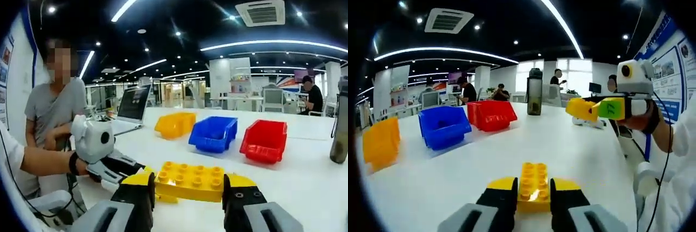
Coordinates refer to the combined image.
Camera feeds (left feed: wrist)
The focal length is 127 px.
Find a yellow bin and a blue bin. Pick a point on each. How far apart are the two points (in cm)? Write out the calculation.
Yellow bin: at (175, 124), depth ≈ 49.6 cm
Blue bin: at (214, 133), depth ≈ 48.6 cm
Difference in the image plane ≈ 15.7 cm
Depth difference = 49.6 - 48.6 = 1.0 cm
Straight-line distance = √(difference in the image plane² + depth difference²) = √(15.7² + 1.0²) = 15.7 cm
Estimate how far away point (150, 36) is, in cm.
299.7
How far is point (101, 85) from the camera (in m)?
4.670
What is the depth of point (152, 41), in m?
3.338
